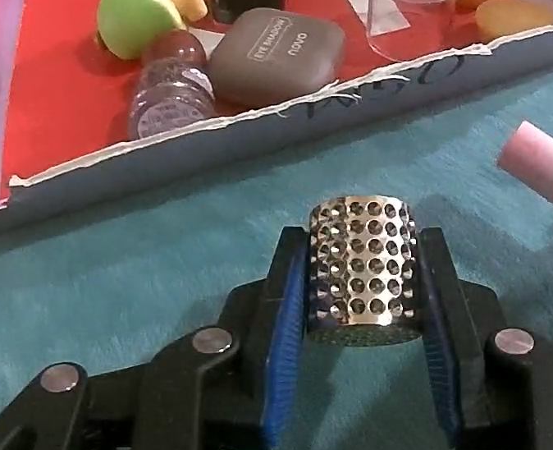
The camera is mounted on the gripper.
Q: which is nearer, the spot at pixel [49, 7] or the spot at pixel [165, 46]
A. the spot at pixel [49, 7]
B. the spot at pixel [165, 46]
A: B
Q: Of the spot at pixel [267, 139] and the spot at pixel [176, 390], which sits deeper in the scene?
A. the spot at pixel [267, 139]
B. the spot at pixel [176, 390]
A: A
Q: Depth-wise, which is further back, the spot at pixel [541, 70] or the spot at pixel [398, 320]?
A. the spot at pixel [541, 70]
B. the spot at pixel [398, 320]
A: A
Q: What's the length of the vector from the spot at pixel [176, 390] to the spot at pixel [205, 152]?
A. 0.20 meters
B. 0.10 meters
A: B
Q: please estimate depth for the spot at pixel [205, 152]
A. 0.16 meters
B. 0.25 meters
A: A
